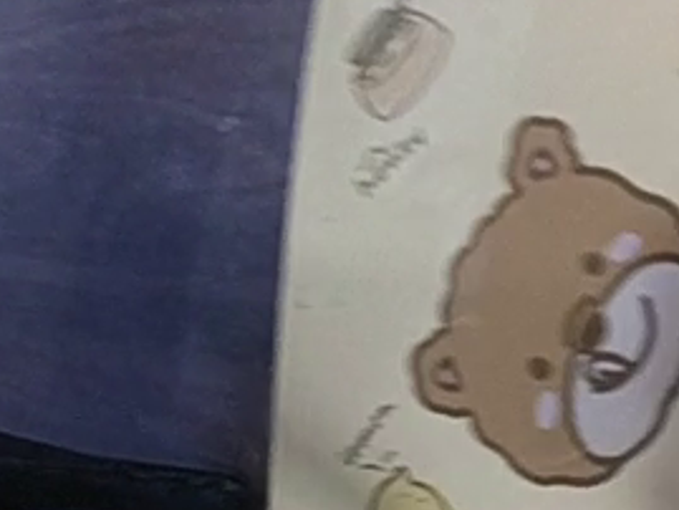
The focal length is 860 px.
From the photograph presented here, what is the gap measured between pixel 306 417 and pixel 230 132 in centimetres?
7.1

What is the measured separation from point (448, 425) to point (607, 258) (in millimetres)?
40

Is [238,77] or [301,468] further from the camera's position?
[238,77]

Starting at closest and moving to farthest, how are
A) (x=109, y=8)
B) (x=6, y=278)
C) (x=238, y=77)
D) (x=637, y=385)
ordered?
(x=637, y=385), (x=238, y=77), (x=109, y=8), (x=6, y=278)

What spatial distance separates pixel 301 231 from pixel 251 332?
37 mm

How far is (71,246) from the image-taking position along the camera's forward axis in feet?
0.795

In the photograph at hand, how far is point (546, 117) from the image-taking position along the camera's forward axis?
13.3 centimetres

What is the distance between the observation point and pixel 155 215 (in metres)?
0.217

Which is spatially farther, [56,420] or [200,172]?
[56,420]

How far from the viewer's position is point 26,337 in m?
0.260

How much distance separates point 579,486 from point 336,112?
80mm

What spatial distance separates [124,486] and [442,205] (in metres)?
0.093

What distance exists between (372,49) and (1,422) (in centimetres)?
19.2

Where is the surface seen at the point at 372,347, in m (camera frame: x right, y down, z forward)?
(0.006, 0.016, 0.154)

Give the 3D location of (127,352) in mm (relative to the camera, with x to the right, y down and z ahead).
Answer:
(-57, 25, 223)

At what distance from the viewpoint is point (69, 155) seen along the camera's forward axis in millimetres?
245

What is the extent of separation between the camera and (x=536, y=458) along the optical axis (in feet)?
0.435

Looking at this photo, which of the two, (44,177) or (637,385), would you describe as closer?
(637,385)

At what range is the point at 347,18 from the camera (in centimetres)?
16.0

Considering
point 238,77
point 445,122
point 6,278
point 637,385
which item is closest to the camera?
point 637,385

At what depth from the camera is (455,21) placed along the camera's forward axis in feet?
0.472

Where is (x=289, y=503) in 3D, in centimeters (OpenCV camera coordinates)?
(-1.1, 4.9, 16.7)

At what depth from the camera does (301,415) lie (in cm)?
16.4
